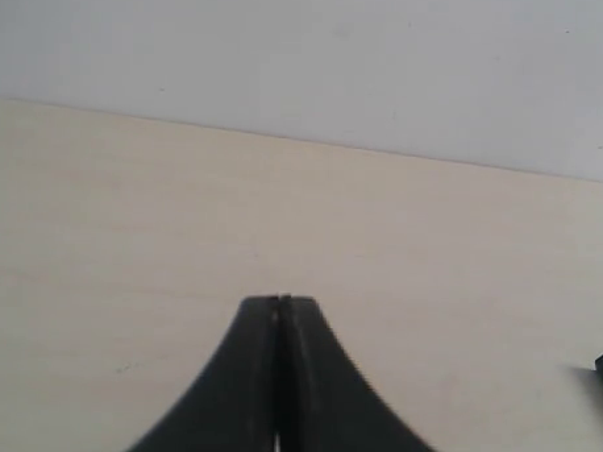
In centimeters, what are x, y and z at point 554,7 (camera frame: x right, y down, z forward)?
(24.6, -21.2, 62.8)

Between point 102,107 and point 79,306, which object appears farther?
point 102,107

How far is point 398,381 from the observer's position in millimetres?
413

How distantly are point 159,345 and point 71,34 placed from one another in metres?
0.343

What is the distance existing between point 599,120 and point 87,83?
1.779 feet

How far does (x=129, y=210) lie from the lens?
520mm

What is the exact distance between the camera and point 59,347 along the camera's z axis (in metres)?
0.385

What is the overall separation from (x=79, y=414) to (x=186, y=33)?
0.380 metres

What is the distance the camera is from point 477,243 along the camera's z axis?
1.901ft

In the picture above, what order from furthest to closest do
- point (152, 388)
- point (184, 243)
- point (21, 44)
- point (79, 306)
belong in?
point (21, 44) > point (184, 243) > point (79, 306) > point (152, 388)

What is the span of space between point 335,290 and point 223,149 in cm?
23.1

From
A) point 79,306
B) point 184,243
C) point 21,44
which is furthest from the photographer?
point 21,44

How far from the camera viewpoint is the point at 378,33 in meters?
0.625

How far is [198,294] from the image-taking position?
450 millimetres

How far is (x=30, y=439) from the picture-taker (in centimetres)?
33.2

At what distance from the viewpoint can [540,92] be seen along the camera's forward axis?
686 millimetres

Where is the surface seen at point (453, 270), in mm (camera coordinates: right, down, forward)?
(123, 36, 535)

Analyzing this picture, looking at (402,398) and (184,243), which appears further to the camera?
(184,243)

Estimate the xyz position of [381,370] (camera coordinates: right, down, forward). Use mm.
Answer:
(50, 90, 418)

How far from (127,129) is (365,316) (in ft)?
1.071

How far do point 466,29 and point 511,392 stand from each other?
363 millimetres

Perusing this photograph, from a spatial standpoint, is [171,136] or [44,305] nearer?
[44,305]

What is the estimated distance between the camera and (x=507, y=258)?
56.6cm
